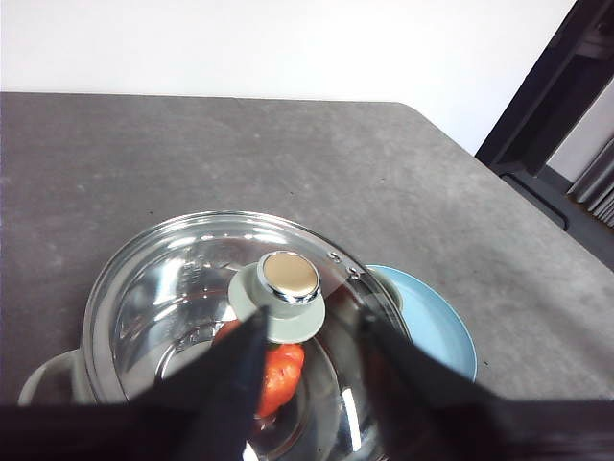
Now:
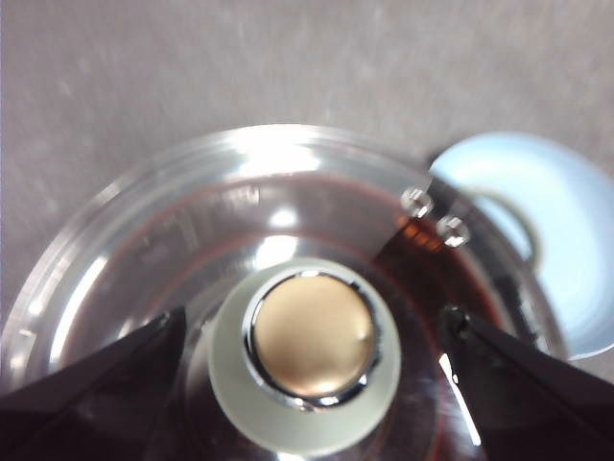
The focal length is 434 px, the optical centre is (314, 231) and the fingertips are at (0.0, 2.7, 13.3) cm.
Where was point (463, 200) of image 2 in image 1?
[360, 261]
